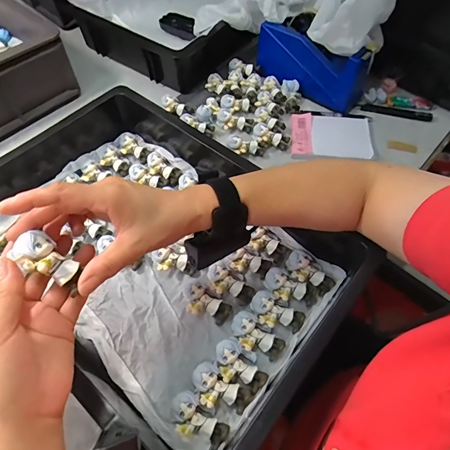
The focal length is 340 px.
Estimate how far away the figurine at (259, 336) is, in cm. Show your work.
Edges: (233, 318), (278, 357)
Actual size ≈ 6.6 cm
Apparent size = √((278 − 233)² + (357 − 318)²) = 60 px
Depth = focal length × actual size ÷ apparent size = 340 × 6.6 ÷ 60 = 37.4 cm
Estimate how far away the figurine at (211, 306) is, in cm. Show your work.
Edges: (185, 287), (228, 319)
Actual size ≈ 6.4 cm
Apparent size = √((228 − 185)² + (319 − 287)²) = 54 px
Depth = focal length × actual size ÷ apparent size = 340 × 6.4 ÷ 54 = 40.3 cm
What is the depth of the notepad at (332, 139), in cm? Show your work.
Edges: (291, 135), (371, 138)
Actual size ≈ 12.6 cm
Apparent size = √((371 − 291)² + (138 − 135)²) = 80 px
Depth = focal length × actual size ÷ apparent size = 340 × 12.6 ÷ 80 = 53.5 cm
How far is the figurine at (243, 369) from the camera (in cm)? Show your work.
Edges: (216, 345), (257, 391)
Actual size ≈ 6.5 cm
Apparent size = √((257 − 216)² + (391 − 345)²) = 62 px
Depth = focal length × actual size ÷ apparent size = 340 × 6.5 ÷ 62 = 35.6 cm
